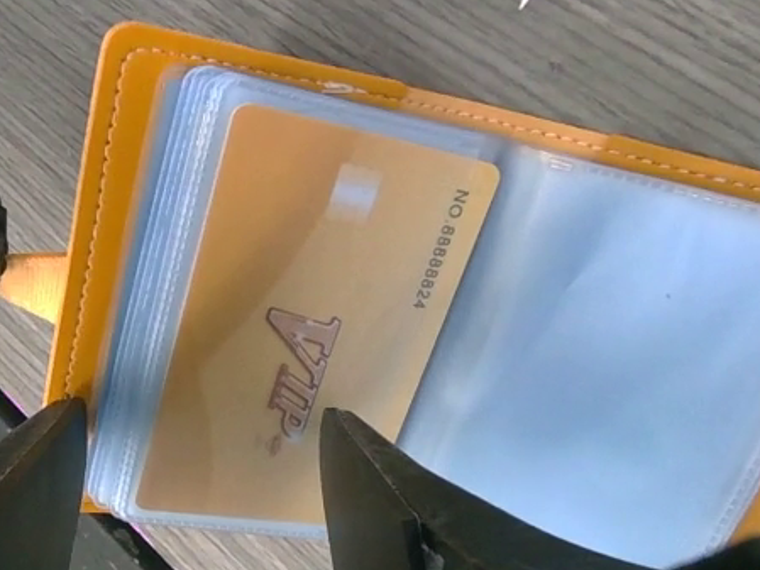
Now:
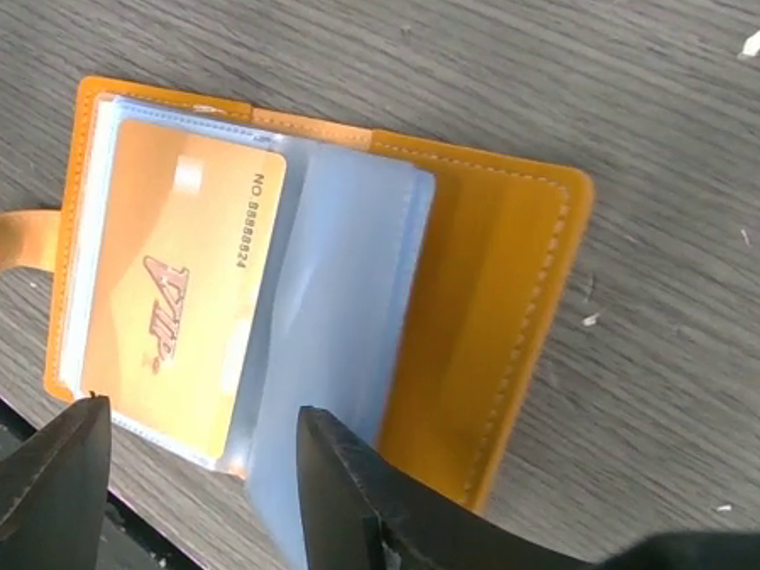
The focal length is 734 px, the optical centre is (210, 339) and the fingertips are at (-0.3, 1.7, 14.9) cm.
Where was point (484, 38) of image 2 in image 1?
[659, 91]
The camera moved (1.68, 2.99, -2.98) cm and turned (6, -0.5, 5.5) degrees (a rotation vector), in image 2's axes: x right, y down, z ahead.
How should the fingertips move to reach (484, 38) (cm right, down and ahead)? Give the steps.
Same point in image 1: (659, 91)
Lens distortion: small
Corrected for the turn = (659, 91) rotated by (-6, 0.5, -5.5) degrees = (632, 132)
Disparity in x = 632 - 484 = 148 px
Pixels from centre = 632 - 210 = 422 px
Depth = (focal length * move right - pixels from centre * move ahead) / disparity = (734 * 1.68 - 422 * (-2.98)) / 148 = (1233.12 - (-1257.56)) / 148 = 2490.68 / 148 = 16.8 cm
Right of the camera = (x - centre x) * depth / focal length = (484 - 210) * 16.8 / 734 = 6.3 cm
Down from the camera = (y - centre y) * depth / focal length = (38 - 339) * 16.8 / 734 = -6.9 cm
Offset = (right, down, depth) - fingertips = (6.3, -6.9, 16.8) - (-0.3, 1.7, 14.9) = (6.6, -8.6, 1.9) cm
Would the fingertips close on that exact spot? no
